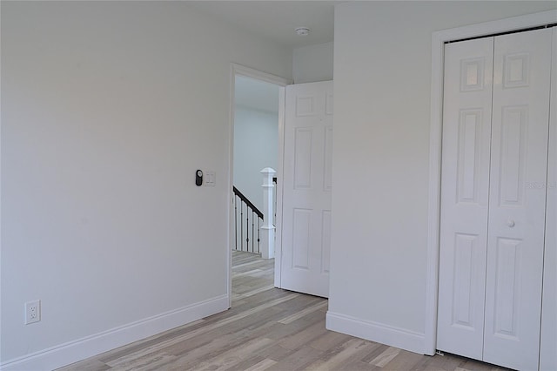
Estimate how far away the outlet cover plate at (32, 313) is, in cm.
243.9
